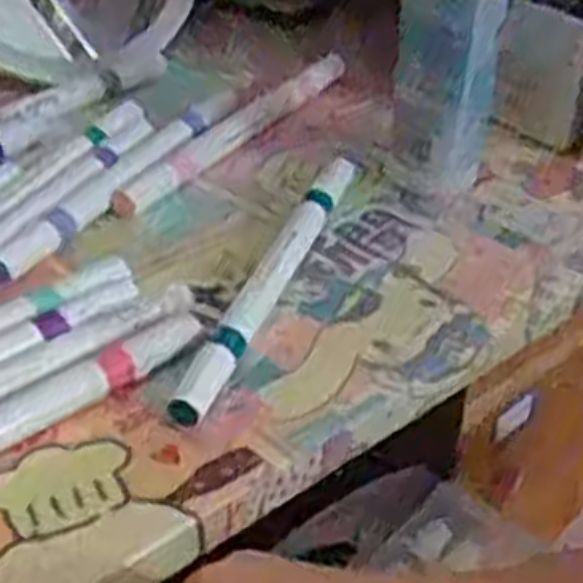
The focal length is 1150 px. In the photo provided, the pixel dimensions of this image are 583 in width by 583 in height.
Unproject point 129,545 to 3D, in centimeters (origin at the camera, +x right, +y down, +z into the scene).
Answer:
(-4.5, 7.0, 31.3)

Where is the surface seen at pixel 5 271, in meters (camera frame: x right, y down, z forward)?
(-0.102, -0.007, 0.411)

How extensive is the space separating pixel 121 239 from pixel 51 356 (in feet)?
0.28

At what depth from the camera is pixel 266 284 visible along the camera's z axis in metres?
0.41

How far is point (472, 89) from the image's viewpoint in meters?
0.46

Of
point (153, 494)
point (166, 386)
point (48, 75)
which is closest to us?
point (153, 494)

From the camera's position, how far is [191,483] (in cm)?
32.9

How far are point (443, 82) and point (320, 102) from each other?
10.5 centimetres

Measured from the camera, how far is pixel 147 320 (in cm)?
38.1

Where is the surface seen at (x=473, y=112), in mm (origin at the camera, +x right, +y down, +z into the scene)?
(75, -73, 475)

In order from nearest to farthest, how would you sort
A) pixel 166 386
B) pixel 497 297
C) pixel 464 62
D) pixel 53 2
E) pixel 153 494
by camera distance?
pixel 153 494, pixel 166 386, pixel 497 297, pixel 464 62, pixel 53 2

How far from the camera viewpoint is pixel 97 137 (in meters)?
0.49

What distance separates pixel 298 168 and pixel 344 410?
156 millimetres

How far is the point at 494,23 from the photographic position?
445 millimetres

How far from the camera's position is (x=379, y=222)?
0.46m

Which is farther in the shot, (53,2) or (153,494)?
(53,2)

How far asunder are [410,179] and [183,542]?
21.2cm

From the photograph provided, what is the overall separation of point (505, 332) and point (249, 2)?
1.039ft

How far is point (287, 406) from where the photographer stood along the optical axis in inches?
14.09

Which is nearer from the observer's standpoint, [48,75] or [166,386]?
[166,386]

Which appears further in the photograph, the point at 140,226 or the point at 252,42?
the point at 252,42

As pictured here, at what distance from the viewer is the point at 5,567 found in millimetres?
301

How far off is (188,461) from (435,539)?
0.453 ft
